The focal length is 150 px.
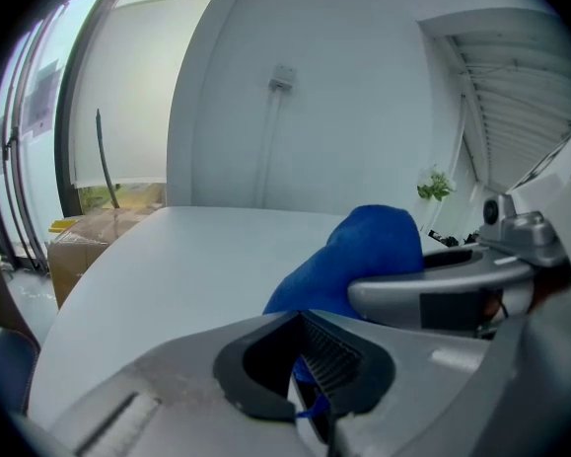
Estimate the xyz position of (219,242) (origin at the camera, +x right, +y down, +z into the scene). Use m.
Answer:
(-0.128, 0.026, 0.276)

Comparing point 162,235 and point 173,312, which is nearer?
point 173,312

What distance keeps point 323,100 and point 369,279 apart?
722 mm

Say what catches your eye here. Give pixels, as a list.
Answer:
- small plant [434, 187]

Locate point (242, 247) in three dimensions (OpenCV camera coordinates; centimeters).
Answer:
(-8.2, 3.5, 27.3)

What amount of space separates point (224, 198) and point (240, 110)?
1.103ft

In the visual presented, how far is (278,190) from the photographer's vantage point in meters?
0.622

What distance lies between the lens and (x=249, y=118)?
1.541 ft

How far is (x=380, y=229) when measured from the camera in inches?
3.49

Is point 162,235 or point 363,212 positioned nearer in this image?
point 363,212

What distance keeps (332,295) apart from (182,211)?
44.5cm

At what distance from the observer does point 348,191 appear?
733 mm

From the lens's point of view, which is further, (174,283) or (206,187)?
(206,187)

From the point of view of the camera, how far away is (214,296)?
16.4 centimetres

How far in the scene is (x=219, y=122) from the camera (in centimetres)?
44.2

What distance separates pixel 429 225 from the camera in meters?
1.259

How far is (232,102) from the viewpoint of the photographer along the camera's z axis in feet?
1.387

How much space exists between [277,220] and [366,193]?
0.627 meters
